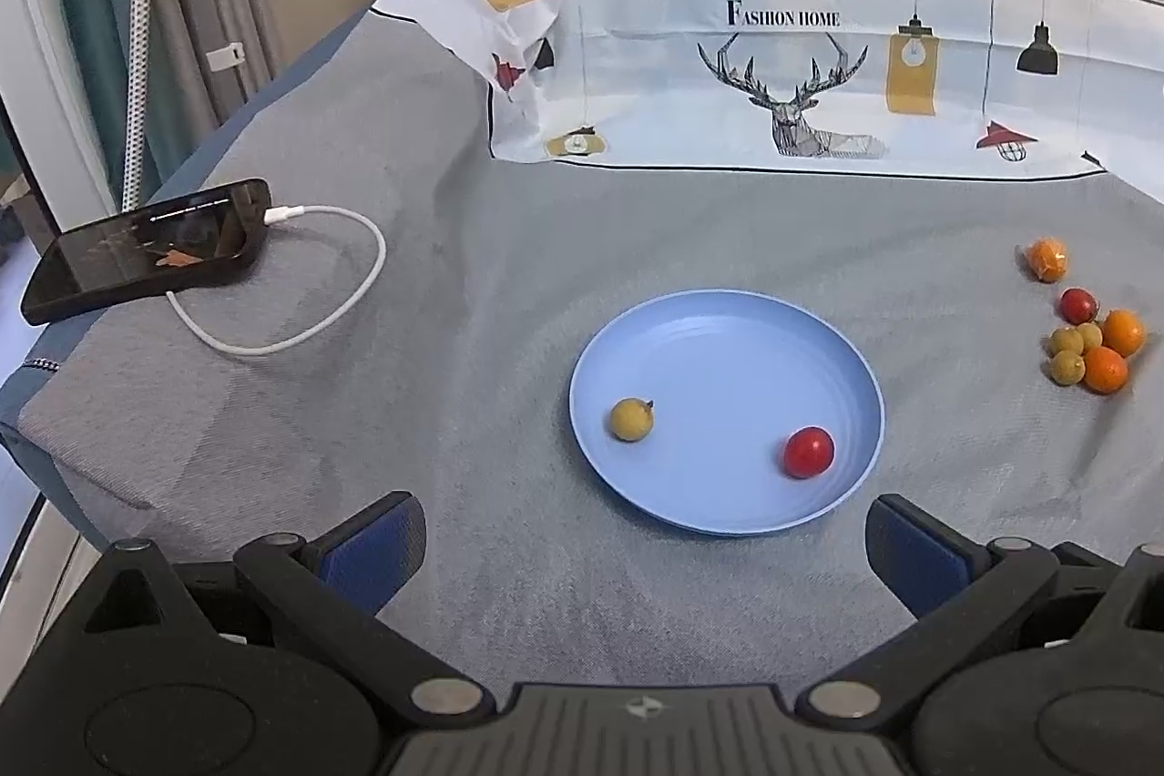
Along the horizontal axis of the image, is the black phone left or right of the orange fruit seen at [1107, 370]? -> left
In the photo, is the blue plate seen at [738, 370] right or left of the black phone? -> right
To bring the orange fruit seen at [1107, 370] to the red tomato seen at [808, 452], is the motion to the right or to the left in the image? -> left
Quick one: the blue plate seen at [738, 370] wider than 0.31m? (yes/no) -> no
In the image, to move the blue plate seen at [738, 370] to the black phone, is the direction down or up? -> up
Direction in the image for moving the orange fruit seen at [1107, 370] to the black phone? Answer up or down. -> up
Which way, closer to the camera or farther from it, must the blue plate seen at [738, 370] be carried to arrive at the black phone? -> closer
